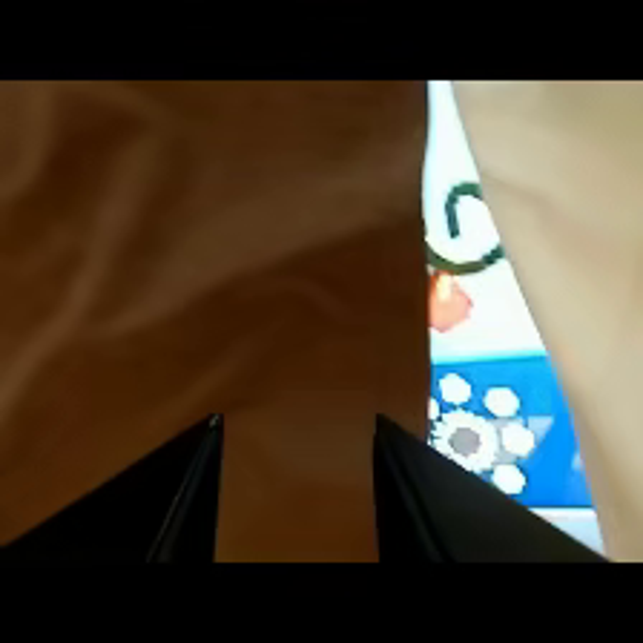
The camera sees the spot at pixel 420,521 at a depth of 124 millimeters.
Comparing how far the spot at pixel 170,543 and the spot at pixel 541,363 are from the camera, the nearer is the spot at pixel 170,543.
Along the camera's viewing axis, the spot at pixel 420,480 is 127 millimeters out.
